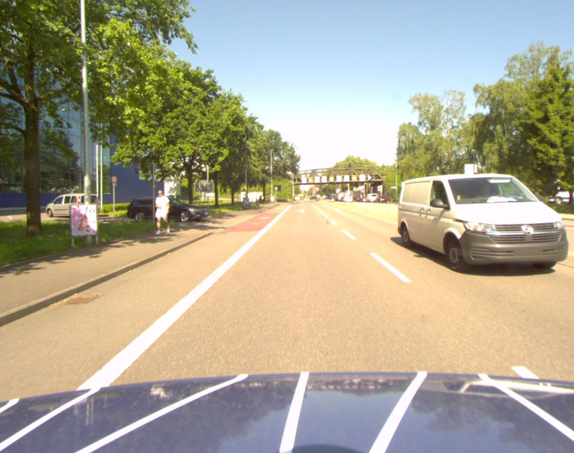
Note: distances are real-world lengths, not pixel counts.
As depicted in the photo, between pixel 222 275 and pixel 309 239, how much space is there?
229 inches

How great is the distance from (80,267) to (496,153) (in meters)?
34.5

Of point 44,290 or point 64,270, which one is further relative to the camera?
point 64,270

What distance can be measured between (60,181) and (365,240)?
7635 centimetres

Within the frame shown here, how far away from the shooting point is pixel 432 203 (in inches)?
315

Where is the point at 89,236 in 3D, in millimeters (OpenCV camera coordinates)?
(-5642, 239, 10419)

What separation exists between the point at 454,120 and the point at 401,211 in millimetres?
55511

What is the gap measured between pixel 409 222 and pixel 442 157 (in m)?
51.4

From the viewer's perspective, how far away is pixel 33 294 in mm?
6412

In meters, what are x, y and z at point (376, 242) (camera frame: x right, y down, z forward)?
(3.07, 0.53, 11.75)

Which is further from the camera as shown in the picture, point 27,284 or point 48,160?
point 48,160

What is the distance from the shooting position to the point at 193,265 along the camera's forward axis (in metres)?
9.08

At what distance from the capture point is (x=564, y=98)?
1013 inches

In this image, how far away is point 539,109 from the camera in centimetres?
2668

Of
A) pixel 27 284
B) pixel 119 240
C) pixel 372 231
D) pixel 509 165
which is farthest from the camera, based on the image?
pixel 509 165

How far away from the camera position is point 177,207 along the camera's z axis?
67.0ft

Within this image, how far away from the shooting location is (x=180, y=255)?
35.1 feet

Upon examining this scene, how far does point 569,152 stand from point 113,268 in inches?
1237

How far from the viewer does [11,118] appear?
12355 millimetres

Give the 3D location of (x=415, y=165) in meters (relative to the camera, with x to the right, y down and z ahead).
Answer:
(19.72, -9.26, 51.32)

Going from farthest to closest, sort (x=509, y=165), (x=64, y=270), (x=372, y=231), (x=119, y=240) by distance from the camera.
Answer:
(x=509, y=165) > (x=372, y=231) > (x=119, y=240) > (x=64, y=270)

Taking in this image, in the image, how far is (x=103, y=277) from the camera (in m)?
7.58

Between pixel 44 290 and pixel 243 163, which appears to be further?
pixel 243 163
